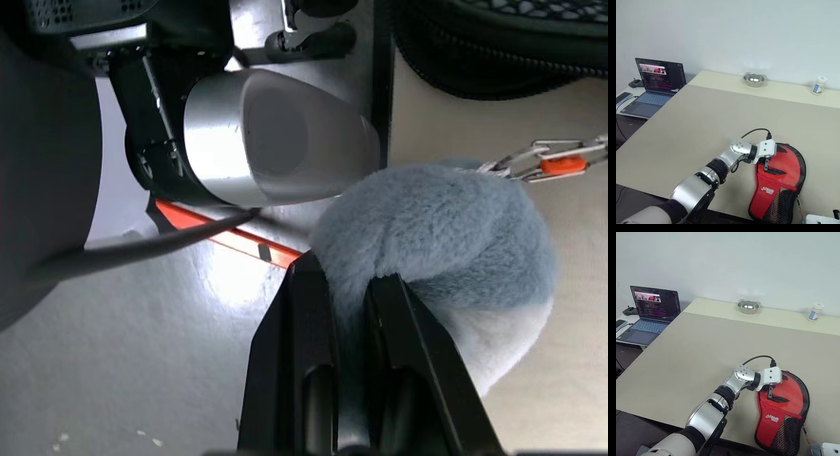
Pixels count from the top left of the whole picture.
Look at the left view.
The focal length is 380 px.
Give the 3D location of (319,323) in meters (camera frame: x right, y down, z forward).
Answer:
(0.004, 0.018, 0.068)

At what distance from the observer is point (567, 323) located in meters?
0.148

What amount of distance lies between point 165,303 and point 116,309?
0.173 meters

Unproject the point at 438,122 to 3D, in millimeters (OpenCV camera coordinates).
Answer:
(54, -41, 144)

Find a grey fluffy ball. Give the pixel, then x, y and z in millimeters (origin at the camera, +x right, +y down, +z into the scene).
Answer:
[446,229], at (33, 0, 82)

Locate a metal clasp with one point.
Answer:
(551, 157)

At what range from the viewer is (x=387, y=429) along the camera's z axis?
0.068 meters

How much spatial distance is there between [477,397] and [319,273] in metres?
0.036

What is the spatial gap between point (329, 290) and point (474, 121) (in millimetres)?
101

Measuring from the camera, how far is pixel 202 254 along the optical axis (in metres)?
1.065

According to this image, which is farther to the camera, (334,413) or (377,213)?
(377,213)

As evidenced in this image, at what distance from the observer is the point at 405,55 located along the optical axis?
0.478 ft

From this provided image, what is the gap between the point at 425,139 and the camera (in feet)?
0.480

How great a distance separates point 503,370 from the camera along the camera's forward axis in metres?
0.098

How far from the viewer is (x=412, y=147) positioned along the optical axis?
0.148m

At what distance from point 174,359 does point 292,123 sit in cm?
109.2

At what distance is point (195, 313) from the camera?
111.5 cm

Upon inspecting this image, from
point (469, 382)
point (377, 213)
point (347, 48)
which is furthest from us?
point (347, 48)

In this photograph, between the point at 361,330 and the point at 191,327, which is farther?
the point at 191,327
